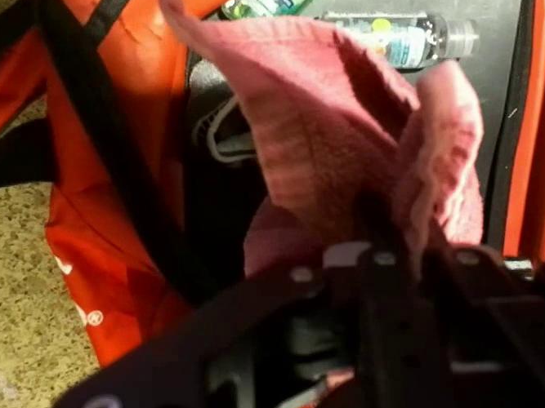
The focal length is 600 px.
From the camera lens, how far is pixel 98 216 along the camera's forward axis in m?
0.29

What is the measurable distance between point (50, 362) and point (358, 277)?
1.156 feet

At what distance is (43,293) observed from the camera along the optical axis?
40.6 cm

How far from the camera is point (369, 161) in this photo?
15.8 cm

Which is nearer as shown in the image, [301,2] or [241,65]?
[241,65]

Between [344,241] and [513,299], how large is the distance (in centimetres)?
6.3

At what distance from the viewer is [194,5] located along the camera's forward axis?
33.9cm

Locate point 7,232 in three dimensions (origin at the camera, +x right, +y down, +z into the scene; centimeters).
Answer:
(-17.1, 1.8, 39.4)

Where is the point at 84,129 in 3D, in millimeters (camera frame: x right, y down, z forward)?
(-90, -36, 289)

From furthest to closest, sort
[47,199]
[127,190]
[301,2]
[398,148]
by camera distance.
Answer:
1. [47,199]
2. [301,2]
3. [127,190]
4. [398,148]

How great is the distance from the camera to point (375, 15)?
0.35 metres

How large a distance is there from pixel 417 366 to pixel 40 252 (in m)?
0.36

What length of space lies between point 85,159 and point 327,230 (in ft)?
0.55

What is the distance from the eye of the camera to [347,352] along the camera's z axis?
125 millimetres

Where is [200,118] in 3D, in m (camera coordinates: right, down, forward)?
(-0.044, -0.052, 0.366)

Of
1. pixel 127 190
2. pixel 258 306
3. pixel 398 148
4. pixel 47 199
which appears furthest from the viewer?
pixel 47 199

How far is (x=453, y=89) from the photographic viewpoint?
0.442ft

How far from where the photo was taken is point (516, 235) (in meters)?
0.42

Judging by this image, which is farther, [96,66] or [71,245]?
[71,245]

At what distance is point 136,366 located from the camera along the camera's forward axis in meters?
0.10

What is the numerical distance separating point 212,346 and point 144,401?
0.01 m

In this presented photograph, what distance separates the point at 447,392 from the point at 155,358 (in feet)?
0.15

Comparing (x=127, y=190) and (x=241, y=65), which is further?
(x=127, y=190)
